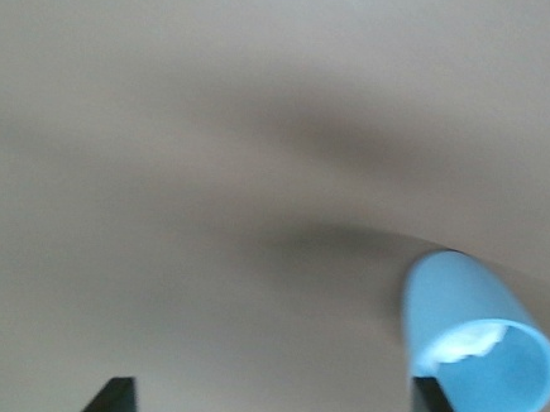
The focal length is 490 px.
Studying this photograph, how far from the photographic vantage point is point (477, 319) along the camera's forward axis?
0.822 ft

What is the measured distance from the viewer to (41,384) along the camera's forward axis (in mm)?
429

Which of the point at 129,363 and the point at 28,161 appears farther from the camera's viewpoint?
the point at 129,363

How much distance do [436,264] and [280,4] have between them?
0.656ft

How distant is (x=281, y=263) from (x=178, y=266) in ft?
0.25

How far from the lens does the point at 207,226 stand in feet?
1.17

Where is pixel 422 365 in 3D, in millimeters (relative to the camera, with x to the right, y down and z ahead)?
(80, 86, 259)

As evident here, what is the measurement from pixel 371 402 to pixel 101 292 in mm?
236

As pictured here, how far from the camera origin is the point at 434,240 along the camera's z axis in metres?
0.34

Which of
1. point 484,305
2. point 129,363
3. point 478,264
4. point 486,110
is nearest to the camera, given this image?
point 484,305

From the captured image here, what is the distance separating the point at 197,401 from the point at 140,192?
19.0 centimetres

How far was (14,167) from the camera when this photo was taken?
0.35 meters

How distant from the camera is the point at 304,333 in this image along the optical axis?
0.38 metres

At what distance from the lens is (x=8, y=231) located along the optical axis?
37.5 centimetres

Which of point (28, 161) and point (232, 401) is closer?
point (28, 161)

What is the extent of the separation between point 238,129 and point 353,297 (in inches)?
5.97

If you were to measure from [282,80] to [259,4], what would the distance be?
4.7 centimetres

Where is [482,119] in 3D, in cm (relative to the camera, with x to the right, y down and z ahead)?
(13.5, -5.6, 31.0)

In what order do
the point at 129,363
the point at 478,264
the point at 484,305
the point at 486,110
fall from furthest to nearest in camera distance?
the point at 129,363, the point at 478,264, the point at 486,110, the point at 484,305

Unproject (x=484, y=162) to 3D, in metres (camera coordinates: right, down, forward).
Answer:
(0.141, -0.029, 0.320)

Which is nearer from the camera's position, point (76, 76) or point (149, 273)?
point (76, 76)

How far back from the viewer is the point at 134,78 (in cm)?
32.3

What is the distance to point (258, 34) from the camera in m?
0.30
